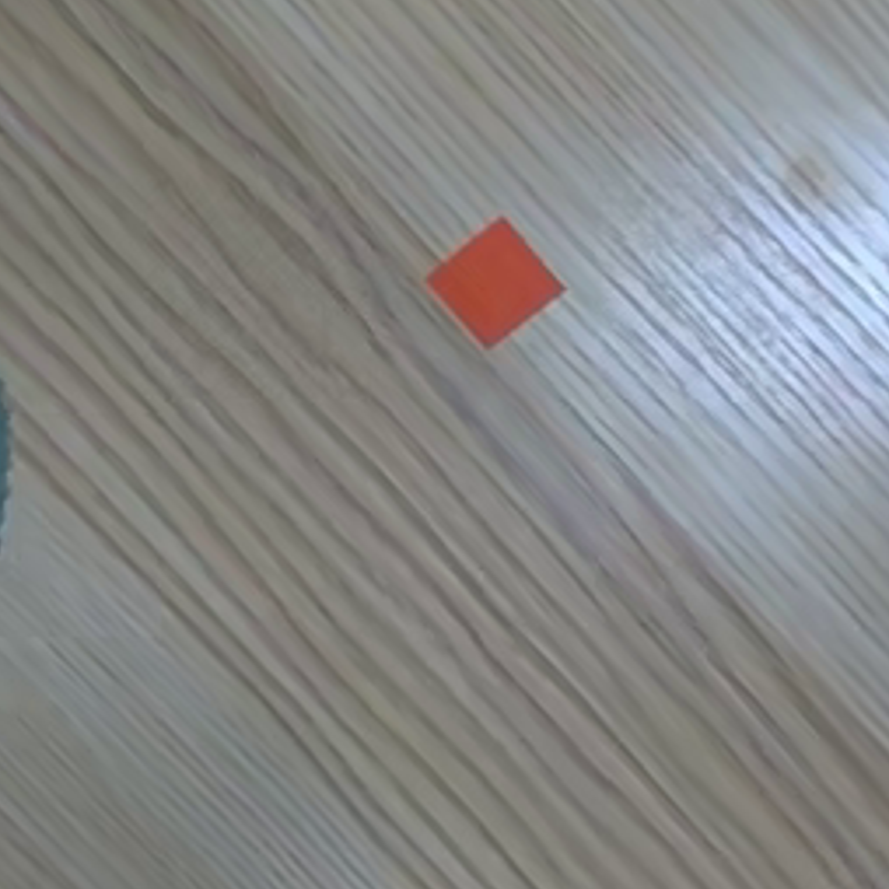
(1) 3 centimetres: is the small orange-red square wider than that? True or false?
Solution: False
